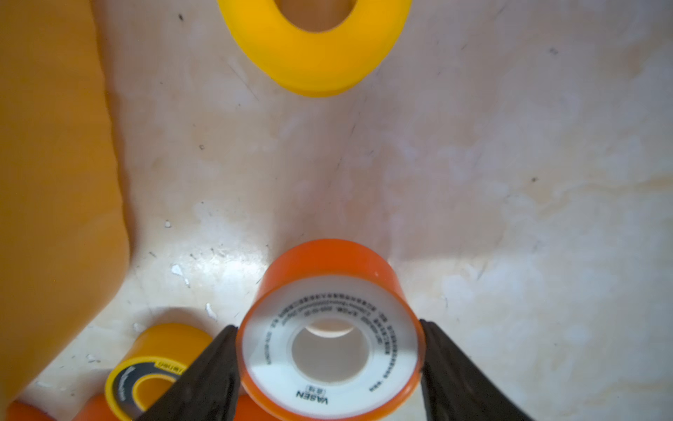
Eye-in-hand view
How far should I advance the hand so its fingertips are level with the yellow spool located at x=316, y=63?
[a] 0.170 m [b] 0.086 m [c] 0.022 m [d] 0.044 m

c

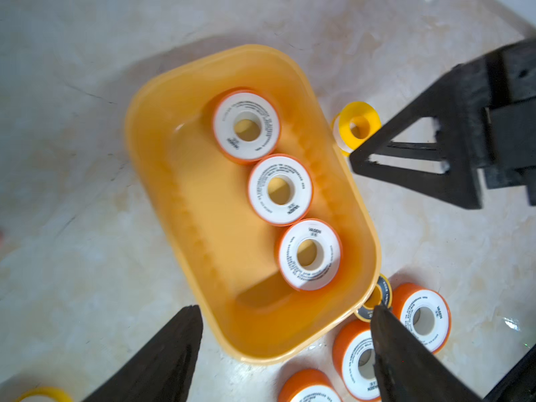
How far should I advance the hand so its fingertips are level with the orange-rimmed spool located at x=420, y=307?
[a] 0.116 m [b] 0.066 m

a

